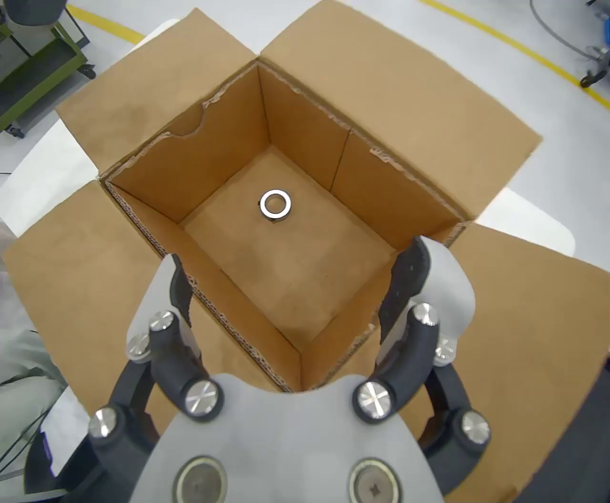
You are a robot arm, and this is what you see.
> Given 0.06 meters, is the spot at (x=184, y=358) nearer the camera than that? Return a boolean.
False
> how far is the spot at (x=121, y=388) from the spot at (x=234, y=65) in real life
0.321 meters.
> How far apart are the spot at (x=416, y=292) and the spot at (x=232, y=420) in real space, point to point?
0.067 meters.
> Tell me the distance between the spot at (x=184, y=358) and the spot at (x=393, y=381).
0.063 meters.
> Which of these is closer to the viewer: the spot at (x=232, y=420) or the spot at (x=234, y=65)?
The spot at (x=232, y=420).
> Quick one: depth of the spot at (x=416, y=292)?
0.078 meters.
